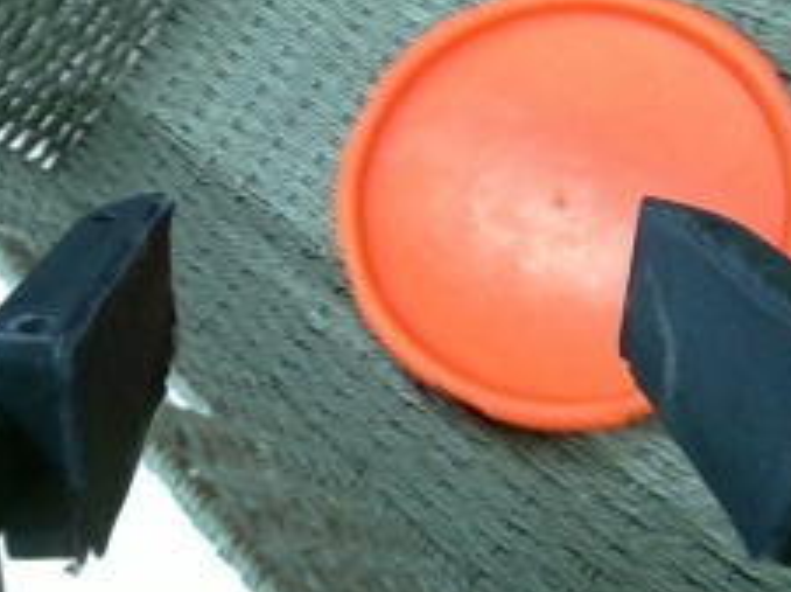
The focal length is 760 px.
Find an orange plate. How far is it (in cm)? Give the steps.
Position in the image: (579, 99)
Endpoints: (397, 356), (736, 32)
Size in pixels = √((736 − 397)² + (356 − 32)²) = 469 px
Physical size ≈ 15.0 cm
Distance from the camera = focal length × physical size / size in pixels = 760 × 15.0 / 469 = 24.3 cm
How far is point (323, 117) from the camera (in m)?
0.33
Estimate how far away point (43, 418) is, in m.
0.07
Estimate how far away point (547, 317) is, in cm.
24.5
